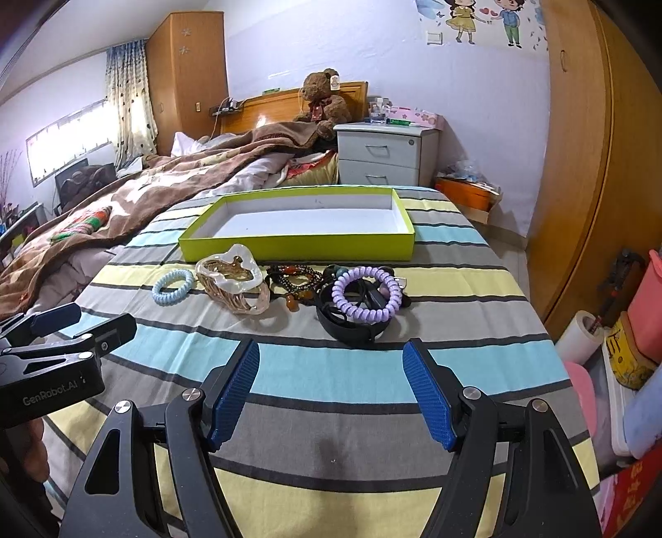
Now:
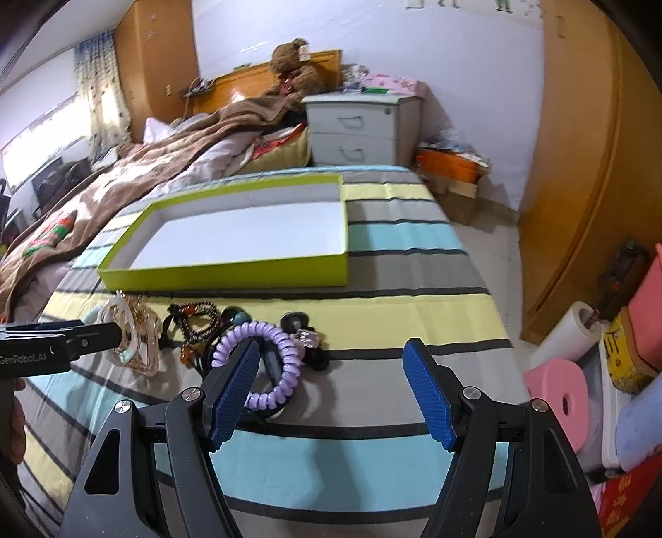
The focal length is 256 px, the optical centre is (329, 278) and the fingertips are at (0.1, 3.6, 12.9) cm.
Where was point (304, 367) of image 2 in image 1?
[401, 300]
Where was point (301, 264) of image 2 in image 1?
[378, 240]
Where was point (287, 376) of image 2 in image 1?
[393, 302]
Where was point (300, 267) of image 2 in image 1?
[376, 244]
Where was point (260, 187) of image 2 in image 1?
[325, 193]
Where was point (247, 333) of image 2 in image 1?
[358, 275]
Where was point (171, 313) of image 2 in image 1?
[271, 273]
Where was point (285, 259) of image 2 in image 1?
[366, 235]
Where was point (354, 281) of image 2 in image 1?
[415, 258]
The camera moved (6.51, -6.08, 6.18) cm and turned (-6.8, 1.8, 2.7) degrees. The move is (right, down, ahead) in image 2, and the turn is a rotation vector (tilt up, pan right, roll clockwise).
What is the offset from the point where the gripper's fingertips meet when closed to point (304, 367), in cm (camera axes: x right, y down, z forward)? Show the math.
In image 1: (401, 300)
Lens distortion: small
With the camera's turn undone = (401, 300) rotated by (6.8, -1.8, -2.7) degrees = (392, 266)
Parallax in y = 266 − 367 = -101 px
Pixels from centre = 266 − 278 = -12 px
Depth = (focal length × move down − pixels from centre × move ahead) / parallax = (256 × (-6.08) − (-12) × 6.18) / (-101) = (-1556.48 − (-74.16)) / (-101) = -1482.32 / (-101) = 14.7 cm
Right of the camera ≈ -1.5 cm
Down from the camera ≈ 5.4 cm
Offset = (right, down, depth) − fingertips = (-1.5, 5.4, 14.7) − (0.1, 3.6, 12.9) = (-1.6, 1.8, 1.8) cm
Between the fingers? no
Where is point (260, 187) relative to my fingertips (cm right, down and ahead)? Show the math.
In image 1: (325, 193)
Lens distortion: too large to triangulate
Depth by eye ≈ 29.5 cm
Right of the camera ≈ -8.6 cm
Down from the camera ≈ -11.3 cm
Offset = (right, down, depth) − fingertips = (-8.6, -11.3, 29.5) − (0.1, 3.6, 12.9) = (-8.7, -14.9, 16.6) cm
Between the fingers? no
